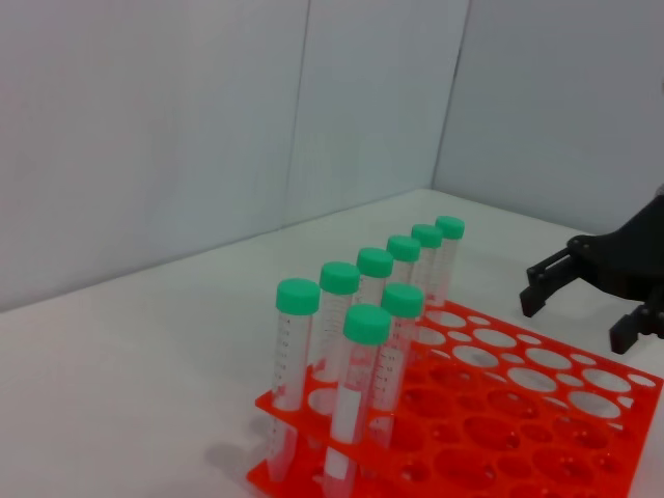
From where the camera is, is the surface at column 491, row 32 the more distant one compared to the surface at column 540, row 277? Answer yes or no.
Answer:
yes
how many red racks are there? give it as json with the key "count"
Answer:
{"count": 1}
Camera-wise, the tube @ column 355, row 392 or the surface at column 626, row 325, which is closer?
Answer:
tube @ column 355, row 392
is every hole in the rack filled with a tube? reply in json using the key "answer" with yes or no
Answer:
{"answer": "no"}
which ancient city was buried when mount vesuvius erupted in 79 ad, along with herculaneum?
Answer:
pompeii
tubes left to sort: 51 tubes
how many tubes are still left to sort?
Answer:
there are 51 tubes left to sort.
What's the distance to the surface at column 626, row 139 from the camera position (cm)?
Answer:
85.6
I'd like to know the distance between the tube @ column 355, row 392 and the surface at column 626, row 139. [cm]
Answer:
71.7
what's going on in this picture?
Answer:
a red rack holding several clear tubes with green caps sits on a white surface, with part of a black gripper-like object at the right edge.
